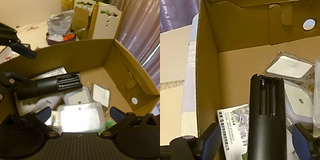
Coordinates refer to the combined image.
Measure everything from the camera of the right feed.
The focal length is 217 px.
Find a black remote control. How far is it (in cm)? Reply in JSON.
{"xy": [267, 122], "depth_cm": 21.0}
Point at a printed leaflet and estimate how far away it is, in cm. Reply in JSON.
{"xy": [233, 122], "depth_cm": 23.4}
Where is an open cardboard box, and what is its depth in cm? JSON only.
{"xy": [262, 26], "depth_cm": 36.1}
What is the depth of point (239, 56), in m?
0.380
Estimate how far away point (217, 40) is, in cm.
36.9
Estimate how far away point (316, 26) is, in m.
0.384
